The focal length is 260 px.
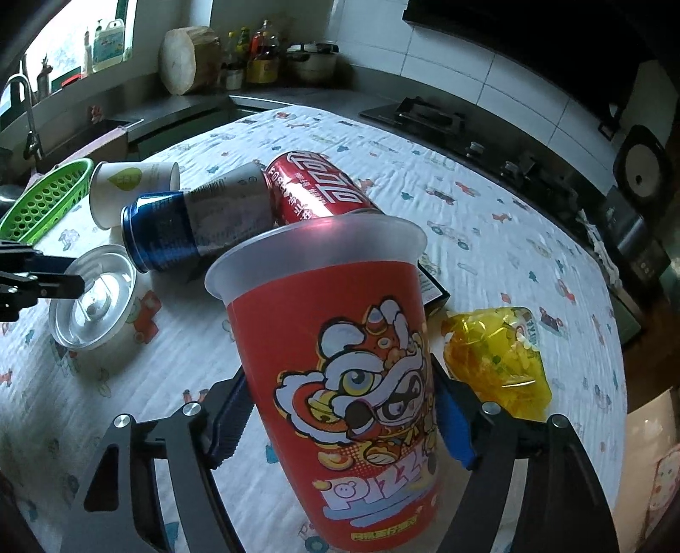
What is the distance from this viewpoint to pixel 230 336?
6.13 inches

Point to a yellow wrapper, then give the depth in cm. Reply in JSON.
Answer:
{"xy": [497, 362], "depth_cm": 14.1}

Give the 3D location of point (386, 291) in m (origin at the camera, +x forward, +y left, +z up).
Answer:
(0.073, -0.013, 0.000)

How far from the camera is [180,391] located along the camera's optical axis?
12.7cm

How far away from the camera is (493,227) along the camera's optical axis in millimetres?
302

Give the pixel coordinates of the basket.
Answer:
(46, 196)

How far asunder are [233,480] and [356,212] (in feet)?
0.544

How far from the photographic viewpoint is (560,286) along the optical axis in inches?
10.20

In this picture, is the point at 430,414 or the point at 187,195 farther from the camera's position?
the point at 187,195

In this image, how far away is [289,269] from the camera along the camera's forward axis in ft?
0.231

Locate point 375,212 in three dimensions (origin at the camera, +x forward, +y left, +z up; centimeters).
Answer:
(15.1, -2.2, 4.6)

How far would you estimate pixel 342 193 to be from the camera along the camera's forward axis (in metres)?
0.156

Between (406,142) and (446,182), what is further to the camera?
(406,142)

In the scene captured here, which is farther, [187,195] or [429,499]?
[187,195]

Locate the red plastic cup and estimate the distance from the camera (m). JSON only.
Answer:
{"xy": [332, 340], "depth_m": 0.067}

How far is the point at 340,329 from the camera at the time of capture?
0.223ft

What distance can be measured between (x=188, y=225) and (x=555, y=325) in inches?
13.75

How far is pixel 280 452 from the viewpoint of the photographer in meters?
0.075

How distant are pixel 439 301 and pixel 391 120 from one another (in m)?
0.633

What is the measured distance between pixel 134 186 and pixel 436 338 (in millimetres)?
280
